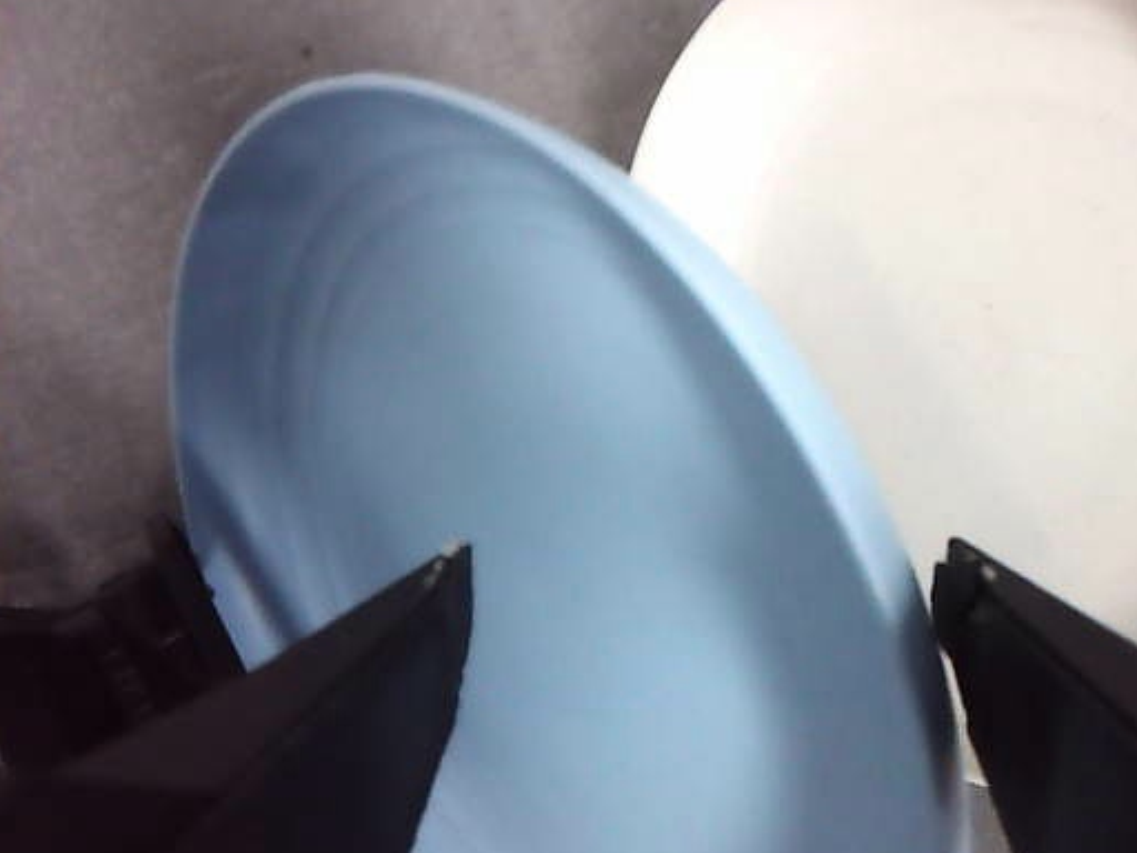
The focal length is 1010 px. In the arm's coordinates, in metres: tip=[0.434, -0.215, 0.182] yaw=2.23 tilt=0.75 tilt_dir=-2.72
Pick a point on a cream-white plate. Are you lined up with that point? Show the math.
Cream-white plate: pixel (1049, 158)
Spot straight below the gripper: (646, 626)
Error right in the picture ≈ 0.088 m
Error up in the picture ≈ 0.102 m
Picture right, in the arm's axes = (cos(yaw), sin(yaw)) = (cos(2.23), sin(2.23)) = (-0.612, 0.790)
Picture up, in the arm's axes = (-sin(yaw), cos(yaw)) = (-0.790, -0.612)
Move = error right · picture right + error up · picture up = 0.088 · (-0.612, 0.790) + 0.102 · (-0.790, -0.612) = (-0.134, 0.007) m
New position = tip + move = (0.434, -0.215) + (-0.134, 0.007) = (0.300, -0.208) m
Distance to move = √((-0.134)² + 0.007²) = 0.134 m
Lined up (within 0.02 m)? 0.134 ≥ 0.02, so no
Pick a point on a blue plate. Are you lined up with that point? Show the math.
Blue plate: pixel (451, 336)
Spot straight below the gripper: (646, 626)
Error right in the picture ≈ -0.037 m
Error up in the picture ≈ 0.053 m
Picture right, in the arm's axes = (cos(yaw), sin(yaw)) = (cos(2.23), sin(2.23)) = (-0.612, 0.790)
Picture up, in the arm's axes = (-sin(yaw), cos(yaw)) = (-0.790, -0.612)
Move = error right · picture right + error up · picture up = -0.037 · (-0.612, 0.790) + 0.053 · (-0.790, -0.612) = (-0.019, -0.062) m
New position = tip + move = (0.434, -0.215) + (-0.019, -0.062) = (0.415, -0.277) m
Distance to move = √((-0.019)² + (-0.062)²) = 0.065 m
Lined up (within 0.02 m)? 0.065 ≥ 0.02, so no
